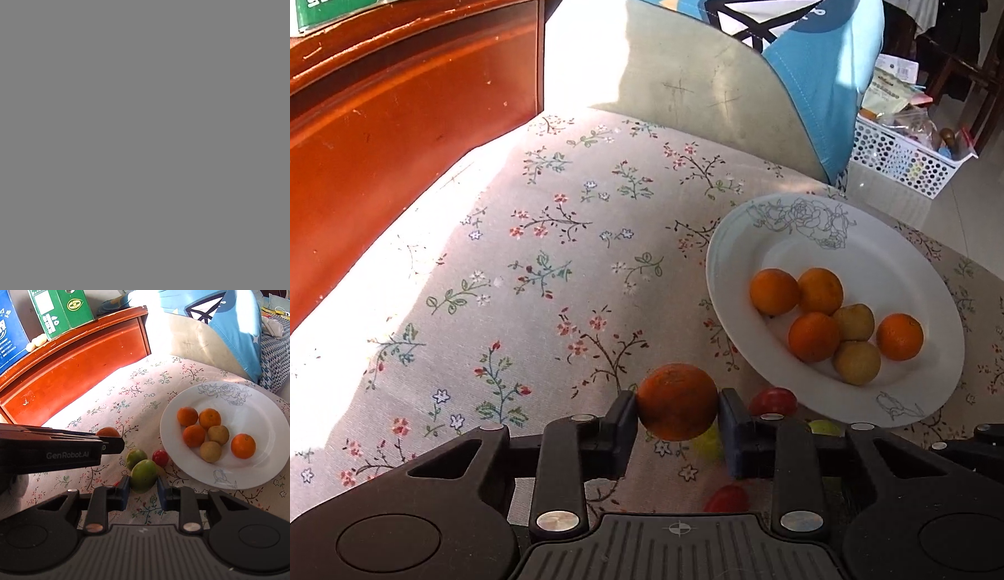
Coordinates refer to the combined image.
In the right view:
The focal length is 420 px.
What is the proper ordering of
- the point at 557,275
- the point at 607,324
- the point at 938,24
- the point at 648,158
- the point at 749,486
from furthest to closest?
the point at 938,24, the point at 648,158, the point at 557,275, the point at 607,324, the point at 749,486

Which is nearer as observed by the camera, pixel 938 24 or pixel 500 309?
pixel 500 309

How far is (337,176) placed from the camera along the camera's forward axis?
0.733ft

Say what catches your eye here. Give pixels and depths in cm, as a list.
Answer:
- white perforated basket (903, 159): 102.7 cm
- blue cover (739, 23): 29.6 cm
- red tomato (728, 499): 16.9 cm

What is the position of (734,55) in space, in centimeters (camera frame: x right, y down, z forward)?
(7.3, -20.8, 32.0)

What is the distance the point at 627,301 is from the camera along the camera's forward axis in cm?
25.7

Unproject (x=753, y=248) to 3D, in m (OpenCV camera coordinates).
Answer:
(0.074, -0.029, 0.286)

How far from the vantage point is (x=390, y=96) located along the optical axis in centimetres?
23.6

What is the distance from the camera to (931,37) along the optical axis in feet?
5.112

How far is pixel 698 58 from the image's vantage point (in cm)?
33.6

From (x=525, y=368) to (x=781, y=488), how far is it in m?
0.181

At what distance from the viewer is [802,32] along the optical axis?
0.279 meters

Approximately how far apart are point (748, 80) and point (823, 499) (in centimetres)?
35.4

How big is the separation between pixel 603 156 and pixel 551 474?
1.068ft

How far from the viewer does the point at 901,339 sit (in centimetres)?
22.2

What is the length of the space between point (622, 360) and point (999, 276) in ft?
4.179

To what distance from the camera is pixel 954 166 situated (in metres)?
0.939
